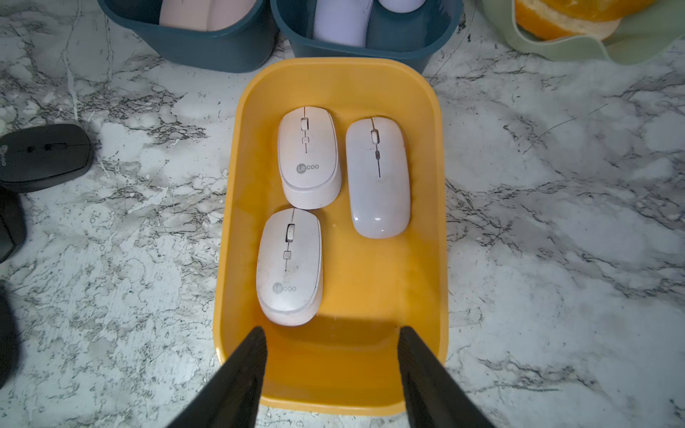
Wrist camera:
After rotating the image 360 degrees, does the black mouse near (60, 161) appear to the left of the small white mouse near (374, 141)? Yes.
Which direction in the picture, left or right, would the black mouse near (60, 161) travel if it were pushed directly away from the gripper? Left.
